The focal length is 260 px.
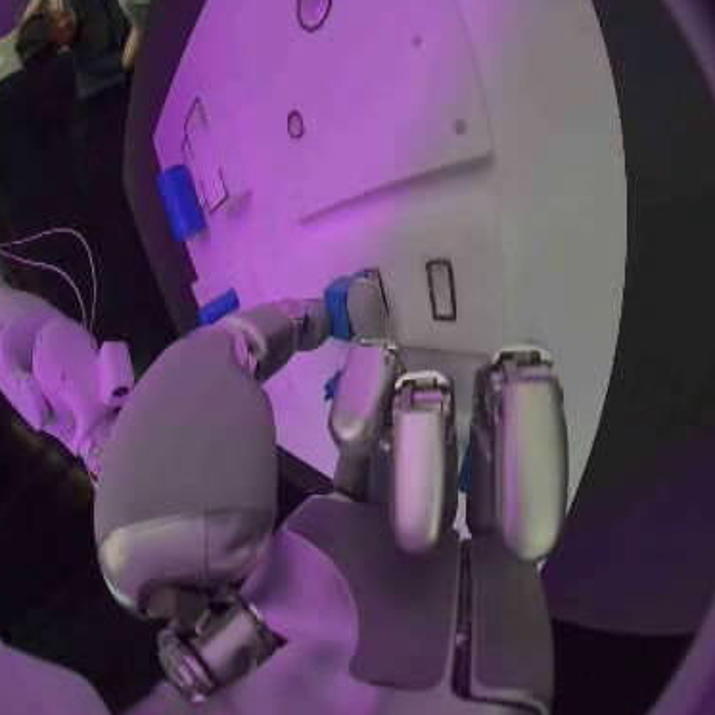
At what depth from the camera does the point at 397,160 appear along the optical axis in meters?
0.096

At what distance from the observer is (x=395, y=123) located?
0.089m

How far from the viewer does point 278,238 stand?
0.167m

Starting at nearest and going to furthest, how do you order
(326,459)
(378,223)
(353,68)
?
(353,68) < (378,223) < (326,459)

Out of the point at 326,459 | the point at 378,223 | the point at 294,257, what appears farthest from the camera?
the point at 326,459

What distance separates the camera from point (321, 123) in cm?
10.5

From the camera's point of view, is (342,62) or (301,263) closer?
(342,62)

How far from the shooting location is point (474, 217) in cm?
9.3

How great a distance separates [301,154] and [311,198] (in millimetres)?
20

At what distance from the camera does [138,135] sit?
0.244 meters

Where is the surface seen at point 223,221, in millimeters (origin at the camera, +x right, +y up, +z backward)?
(-118, 98, -198)

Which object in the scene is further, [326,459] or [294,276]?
[326,459]

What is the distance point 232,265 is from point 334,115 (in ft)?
0.526

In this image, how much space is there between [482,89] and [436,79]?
0.058 ft

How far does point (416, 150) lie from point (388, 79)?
0.088 feet

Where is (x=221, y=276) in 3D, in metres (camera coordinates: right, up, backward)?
(-0.137, 0.066, -0.234)

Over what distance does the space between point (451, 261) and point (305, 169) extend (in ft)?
0.278

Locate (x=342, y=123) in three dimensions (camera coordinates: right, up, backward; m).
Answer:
(-0.005, 0.086, -0.100)

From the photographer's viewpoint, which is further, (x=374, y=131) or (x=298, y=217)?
(x=298, y=217)

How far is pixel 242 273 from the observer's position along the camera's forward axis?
210 mm

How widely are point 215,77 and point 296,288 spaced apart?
143 mm

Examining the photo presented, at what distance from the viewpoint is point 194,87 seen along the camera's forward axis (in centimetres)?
13.9

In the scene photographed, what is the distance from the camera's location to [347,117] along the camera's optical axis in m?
0.097
